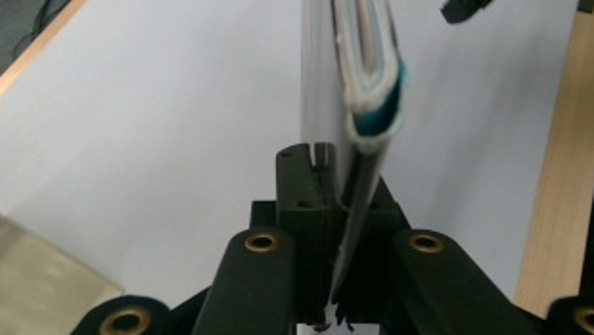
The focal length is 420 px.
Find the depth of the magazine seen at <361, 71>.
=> ~5.3 centimetres
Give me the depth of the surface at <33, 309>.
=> ~31.1 centimetres
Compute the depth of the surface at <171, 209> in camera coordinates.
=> ~34.7 centimetres
